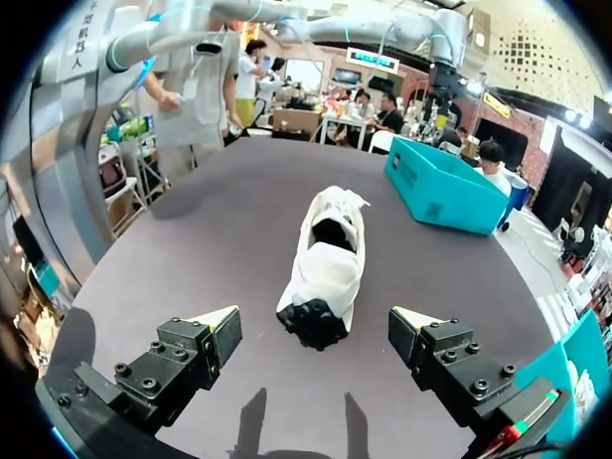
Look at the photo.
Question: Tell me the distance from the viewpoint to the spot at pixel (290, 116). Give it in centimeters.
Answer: 243.9 cm

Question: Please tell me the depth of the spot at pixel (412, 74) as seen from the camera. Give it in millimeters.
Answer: 4511 mm

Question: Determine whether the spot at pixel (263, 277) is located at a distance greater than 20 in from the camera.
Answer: no

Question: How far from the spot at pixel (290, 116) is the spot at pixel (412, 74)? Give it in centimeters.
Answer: 525.2 cm

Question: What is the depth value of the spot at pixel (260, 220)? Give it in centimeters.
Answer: 40.1 cm

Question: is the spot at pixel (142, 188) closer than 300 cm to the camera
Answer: yes

